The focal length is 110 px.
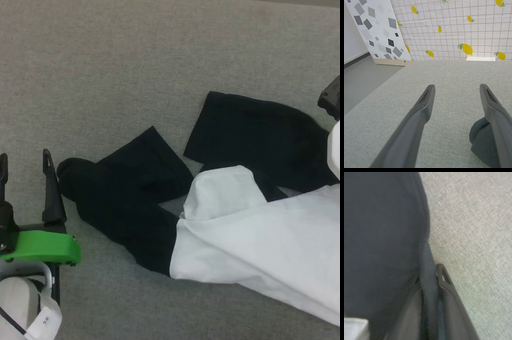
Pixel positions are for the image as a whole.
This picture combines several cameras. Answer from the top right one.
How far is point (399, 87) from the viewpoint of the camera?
1.150ft

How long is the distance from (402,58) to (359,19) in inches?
21.10

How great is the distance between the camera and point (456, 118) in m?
0.203

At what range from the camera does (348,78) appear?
1.434m

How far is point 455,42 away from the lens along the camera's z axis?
0.885 m

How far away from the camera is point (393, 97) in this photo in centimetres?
32.0

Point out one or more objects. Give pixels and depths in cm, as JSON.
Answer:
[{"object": "grey-patterned board", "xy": [378, 30], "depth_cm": 119.0}, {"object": "lemon panel", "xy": [491, 28], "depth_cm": 69.6}, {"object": "floor", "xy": [358, 76], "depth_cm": 141.7}]

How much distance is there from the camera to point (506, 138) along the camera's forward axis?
0.057 metres

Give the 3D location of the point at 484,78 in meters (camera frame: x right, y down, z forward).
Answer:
(0.144, -0.015, 0.273)

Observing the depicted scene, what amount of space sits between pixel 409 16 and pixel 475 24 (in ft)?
1.768

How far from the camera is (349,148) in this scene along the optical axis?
0.766ft

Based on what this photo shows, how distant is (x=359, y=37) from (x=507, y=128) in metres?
2.093

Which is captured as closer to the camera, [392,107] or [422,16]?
[392,107]

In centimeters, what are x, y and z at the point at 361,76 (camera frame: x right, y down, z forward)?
(-71.8, -8.6, 141.0)

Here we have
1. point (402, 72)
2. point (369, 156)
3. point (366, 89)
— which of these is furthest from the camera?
point (366, 89)

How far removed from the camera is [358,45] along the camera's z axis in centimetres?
179.1

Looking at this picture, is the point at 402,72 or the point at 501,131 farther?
the point at 402,72

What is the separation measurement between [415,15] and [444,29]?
25.2 centimetres
